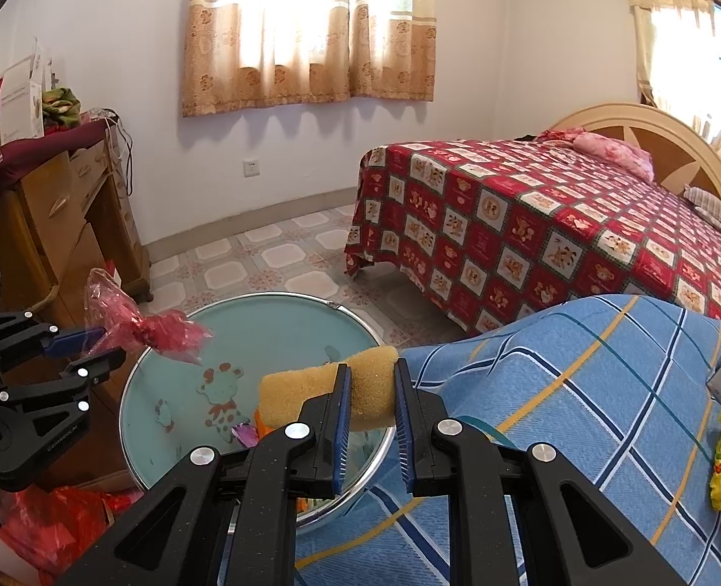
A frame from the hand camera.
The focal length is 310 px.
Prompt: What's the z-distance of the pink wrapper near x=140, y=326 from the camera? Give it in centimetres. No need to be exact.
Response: Approx. 18 cm

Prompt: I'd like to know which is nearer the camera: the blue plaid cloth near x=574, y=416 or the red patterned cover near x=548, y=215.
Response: The blue plaid cloth

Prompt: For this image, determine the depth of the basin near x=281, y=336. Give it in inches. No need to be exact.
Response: Approx. 12 in

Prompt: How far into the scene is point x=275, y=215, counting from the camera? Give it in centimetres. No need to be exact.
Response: Approx. 175 cm

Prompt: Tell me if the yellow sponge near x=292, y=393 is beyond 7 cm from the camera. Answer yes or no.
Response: Yes

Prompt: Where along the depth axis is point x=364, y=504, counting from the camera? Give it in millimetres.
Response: Approx. 175 mm

